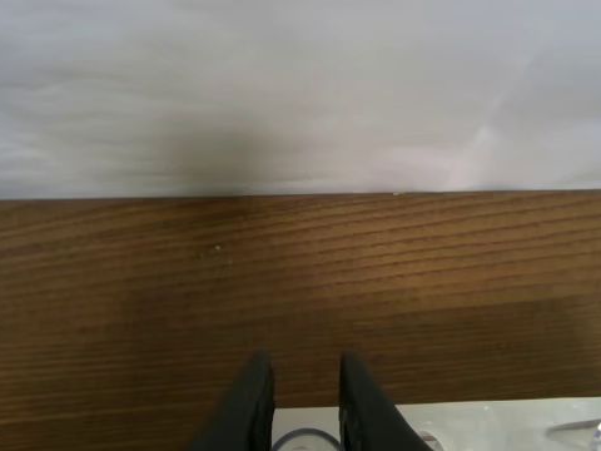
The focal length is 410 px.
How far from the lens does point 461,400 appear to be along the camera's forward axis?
0.665ft

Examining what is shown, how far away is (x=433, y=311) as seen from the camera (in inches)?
8.95

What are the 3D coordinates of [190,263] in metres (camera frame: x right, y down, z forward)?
(-0.064, 0.022, 0.237)

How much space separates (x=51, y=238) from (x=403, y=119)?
21.6 centimetres

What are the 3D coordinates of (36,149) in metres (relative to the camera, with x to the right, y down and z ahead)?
(-0.145, -0.042, 0.224)

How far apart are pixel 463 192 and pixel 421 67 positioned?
0.374 feet

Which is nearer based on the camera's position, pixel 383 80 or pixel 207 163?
pixel 383 80

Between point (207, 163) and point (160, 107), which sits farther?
point (207, 163)

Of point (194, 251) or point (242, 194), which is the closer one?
point (194, 251)

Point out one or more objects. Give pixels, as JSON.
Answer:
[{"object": "test tube", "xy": [303, 440]}]

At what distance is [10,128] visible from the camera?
0.208 metres

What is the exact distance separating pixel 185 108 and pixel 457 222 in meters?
0.179

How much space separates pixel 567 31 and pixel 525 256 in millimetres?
130

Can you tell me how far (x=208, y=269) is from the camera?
0.236 m

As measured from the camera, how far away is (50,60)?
0.175 meters

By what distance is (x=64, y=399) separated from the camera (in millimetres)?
197

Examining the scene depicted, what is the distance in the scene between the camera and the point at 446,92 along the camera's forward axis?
203 millimetres

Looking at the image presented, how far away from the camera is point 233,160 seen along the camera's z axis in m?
0.241
